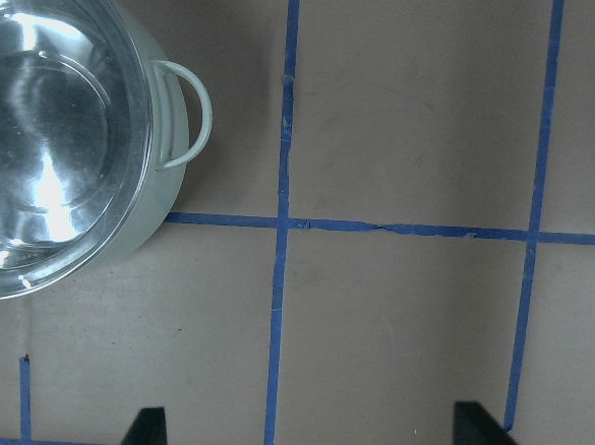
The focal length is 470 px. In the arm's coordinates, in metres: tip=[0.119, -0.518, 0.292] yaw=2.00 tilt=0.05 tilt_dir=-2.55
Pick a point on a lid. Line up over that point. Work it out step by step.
Lid: pixel (49, 116)
Where the gripper would land: (288, 286)
Offset right in the image ≈ -0.198 m
Offset up in the image ≈ 0.157 m
Image right, in the arm's axes = (cos(yaw), sin(yaw)) = (cos(2.00), sin(2.00)) = (-0.416, 0.909)
Image up, in the arm's axes = (-sin(yaw), cos(yaw)) = (-0.909, -0.416)
Move = offset right · image right + offset up · image up = -0.198 · (-0.416, 0.909) + 0.157 · (-0.909, -0.416) = (-0.060, -0.245) m
Target = tip + move = (0.119, -0.518) + (-0.060, -0.245) = (0.059, -0.763) m
Length of the move = √((-0.060)² + (-0.245)²) = 0.252 m
Already lined up (within 0.02 m)? 0.252 ≥ 0.02, so no
